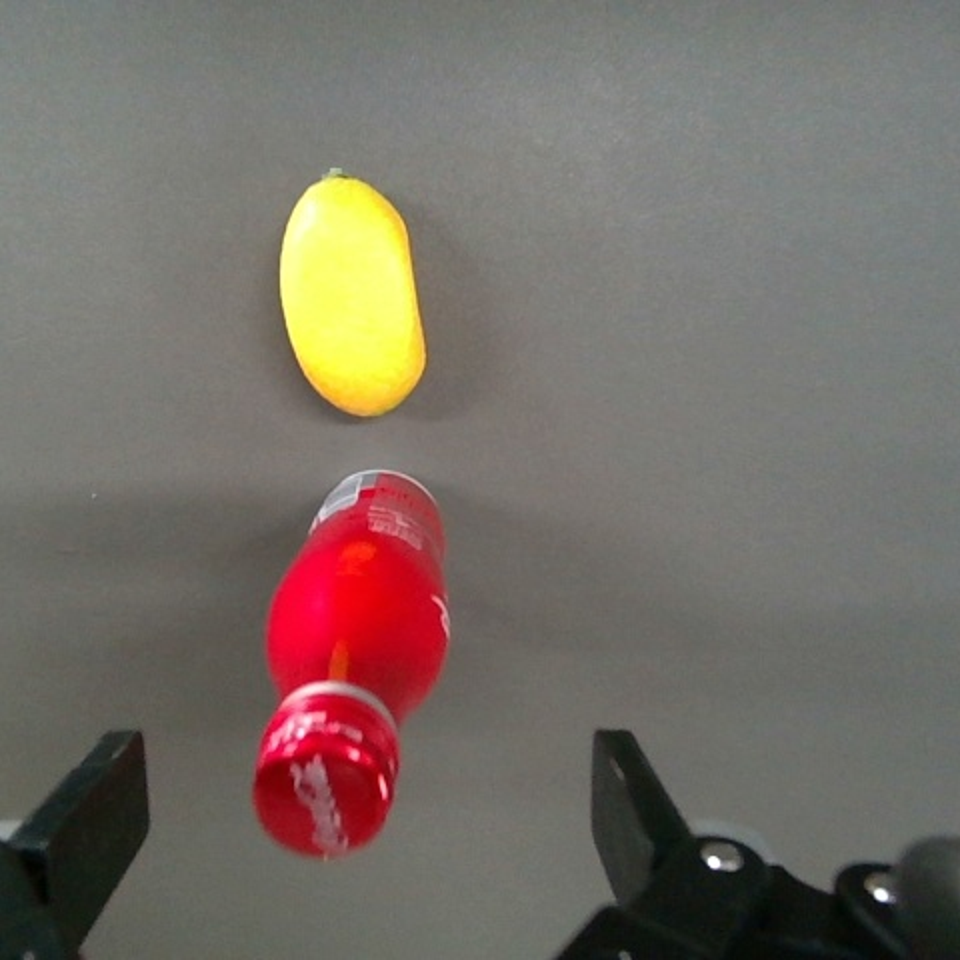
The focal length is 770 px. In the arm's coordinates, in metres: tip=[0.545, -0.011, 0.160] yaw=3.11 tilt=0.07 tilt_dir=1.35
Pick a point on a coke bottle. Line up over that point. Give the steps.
Coke bottle: at (355, 641)
Spot straight below the gripper: (360, 745)
Error right in the image ≈ -0.003 m
Error up in the image ≈ 0.009 m
Image right, in the arm's axes = (cos(yaw), sin(yaw)) = (cos(3.11), sin(3.11)) = (-1.000, 0.032)
Image up, in the arm's axes = (-sin(yaw), cos(yaw)) = (-0.032, -1.000)
Move = error right × image right + error up × image up = -0.003 × (-1.000, 0.032) + 0.009 × (-0.032, -1.000) = (0.003, -0.009) m
Target = tip + move = (0.545, -0.011) + (0.003, -0.009) = (0.548, -0.020) m
Distance to move = √(0.003² + (-0.009)²) = 0.009 m
Lined up before the move (within 0.02 m)? 0.009 < 0.02, so yes
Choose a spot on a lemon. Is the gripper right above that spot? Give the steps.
Lemon: at (351, 295)
Spot straight below the gripper: (360, 745)
Error right in the image ≈ -0.010 m
Error up in the image ≈ 0.094 m
Image right, in the arm's axes = (cos(yaw), sin(yaw)) = (cos(3.11), sin(3.11)) = (-1.000, 0.032)
Image up, in the arm's axes = (-sin(yaw), cos(yaw)) = (-0.032, -1.000)
Move = error right × image right + error up × image up = -0.010 × (-1.000, 0.032) + 0.094 × (-0.032, -1.000) = (0.007, -0.094) m
Target = tip + move = (0.545, -0.011) + (0.007, -0.094) = (0.552, -0.105) m
Distance to move = √(0.007² + (-0.094)²) = 0.094 m
Lined up (within 0.02 m)? 0.094 ≥ 0.02, so no
